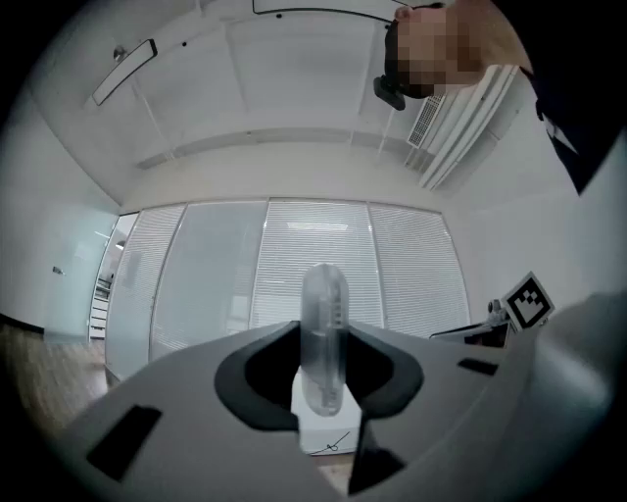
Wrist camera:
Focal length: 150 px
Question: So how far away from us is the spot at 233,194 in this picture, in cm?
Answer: 135.7 centimetres

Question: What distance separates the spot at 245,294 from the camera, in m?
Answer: 1.029 metres

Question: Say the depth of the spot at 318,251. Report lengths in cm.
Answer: 117.7 centimetres

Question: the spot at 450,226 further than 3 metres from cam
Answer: No

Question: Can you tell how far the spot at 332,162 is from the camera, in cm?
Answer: 158.2 centimetres

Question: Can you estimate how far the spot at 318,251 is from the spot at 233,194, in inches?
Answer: 41.7 inches

